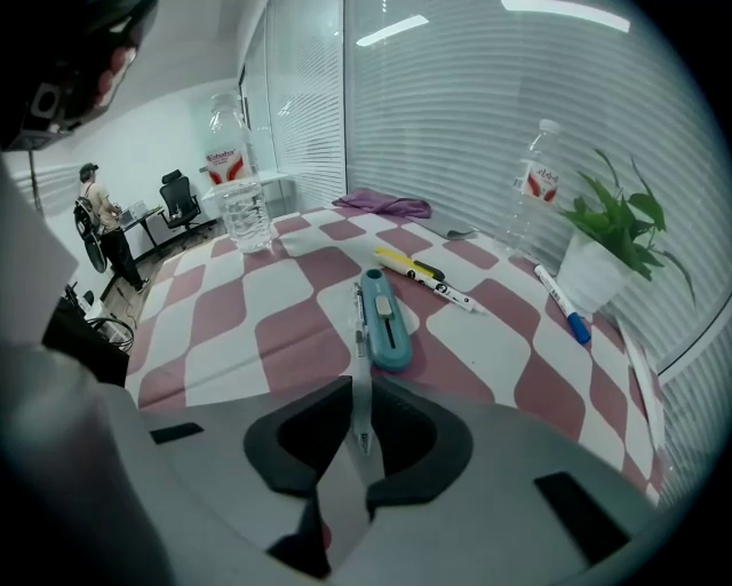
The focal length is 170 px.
Camera-to-glossy yellow-and-black pen at column 411, row 263 range?
A. 14 cm B. 20 cm
B.
Of pixel column 482, row 150 and the teal plastic utility knife at column 386, row 318, which is a longer way from the camera?
A. pixel column 482, row 150 B. the teal plastic utility knife at column 386, row 318
A.
Tell me how much more distant pixel column 463, row 190 is than the thin white pen at column 448, row 297.
A. 60 cm B. 40 cm C. 26 cm D. 18 cm
D.
